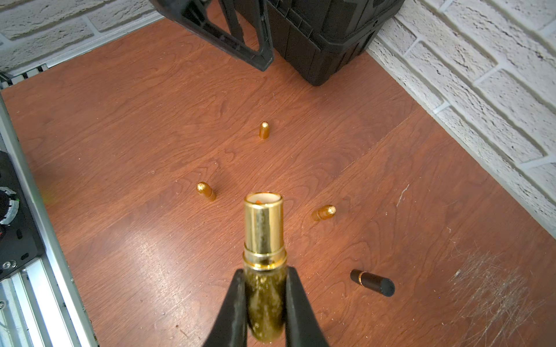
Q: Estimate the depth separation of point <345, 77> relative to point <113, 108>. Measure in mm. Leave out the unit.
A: 60
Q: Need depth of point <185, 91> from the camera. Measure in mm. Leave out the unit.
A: 404
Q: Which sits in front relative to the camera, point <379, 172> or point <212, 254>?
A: point <212, 254>
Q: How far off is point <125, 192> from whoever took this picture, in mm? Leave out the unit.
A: 337
